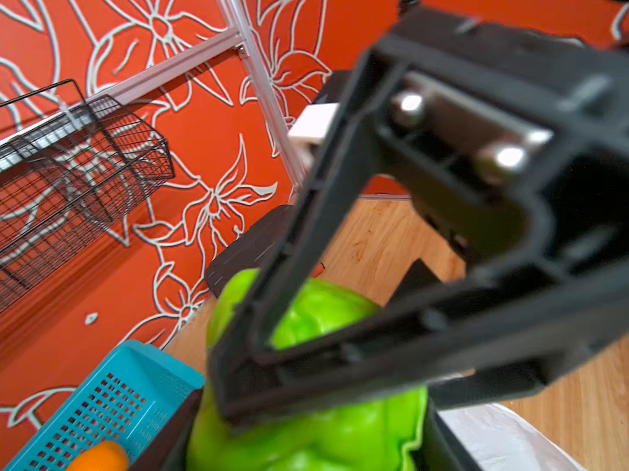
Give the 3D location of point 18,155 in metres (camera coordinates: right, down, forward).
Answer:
(-0.401, -0.101, 0.379)

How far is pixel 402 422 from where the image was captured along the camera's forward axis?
2.84 inches

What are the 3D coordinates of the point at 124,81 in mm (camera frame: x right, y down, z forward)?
(-323, -244, 484)

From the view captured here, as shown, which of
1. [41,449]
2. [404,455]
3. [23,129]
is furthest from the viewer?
[23,129]

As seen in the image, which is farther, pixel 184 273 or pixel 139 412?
pixel 184 273

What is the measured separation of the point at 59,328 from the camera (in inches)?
18.04

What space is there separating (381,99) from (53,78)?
1.872ft

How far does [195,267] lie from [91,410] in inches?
11.50

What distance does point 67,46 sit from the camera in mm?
430

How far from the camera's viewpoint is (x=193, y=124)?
2.003ft

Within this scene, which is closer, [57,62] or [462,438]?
[462,438]

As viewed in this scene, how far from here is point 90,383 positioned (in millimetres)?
418

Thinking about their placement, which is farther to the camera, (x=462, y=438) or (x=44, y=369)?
(x=44, y=369)

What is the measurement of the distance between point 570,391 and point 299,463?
38.6cm

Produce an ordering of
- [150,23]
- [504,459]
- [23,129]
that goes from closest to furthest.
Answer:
[504,459]
[23,129]
[150,23]

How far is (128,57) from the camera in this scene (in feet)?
1.633

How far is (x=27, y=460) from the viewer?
0.363m

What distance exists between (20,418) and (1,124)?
0.404 m

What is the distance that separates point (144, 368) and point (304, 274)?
0.504 m

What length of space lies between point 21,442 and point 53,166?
15.57 inches

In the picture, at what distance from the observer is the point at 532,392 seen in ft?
0.378

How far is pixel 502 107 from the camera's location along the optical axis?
0.167 ft

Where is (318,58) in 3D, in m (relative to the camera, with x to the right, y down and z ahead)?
(0.007, -0.356, 0.634)
